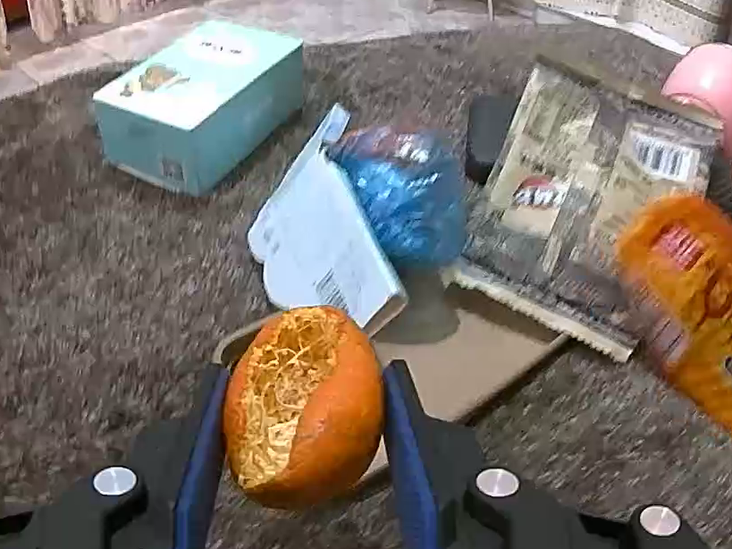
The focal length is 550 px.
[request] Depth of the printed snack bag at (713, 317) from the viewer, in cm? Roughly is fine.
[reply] It's about 16 cm away.
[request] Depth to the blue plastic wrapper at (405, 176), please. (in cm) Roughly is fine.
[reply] 21 cm, roughly.
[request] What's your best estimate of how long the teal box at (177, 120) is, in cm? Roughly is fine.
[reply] I make the teal box at (177, 120) about 13 cm.
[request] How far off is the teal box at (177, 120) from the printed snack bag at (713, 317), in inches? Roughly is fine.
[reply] Estimated: 10 in.
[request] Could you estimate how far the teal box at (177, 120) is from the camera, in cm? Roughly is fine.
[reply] Estimated at 26 cm.
